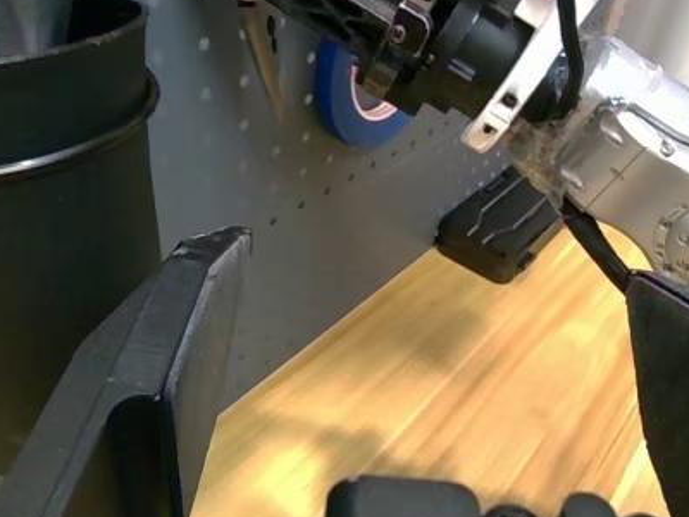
From the lens, the spot at pixel [415, 400] is about 487 mm away.
Between the spot at pixel [61, 507] and the spot at pixel [524, 95], the object deeper in the scene is the spot at pixel [524, 95].
From the camera's viewpoint, the farther of the spot at pixel [552, 102] and the spot at pixel [490, 361] is the spot at pixel [490, 361].
In this photo, of the spot at pixel [128, 119] and the spot at pixel [200, 161], the one closer to the camera is the spot at pixel [128, 119].
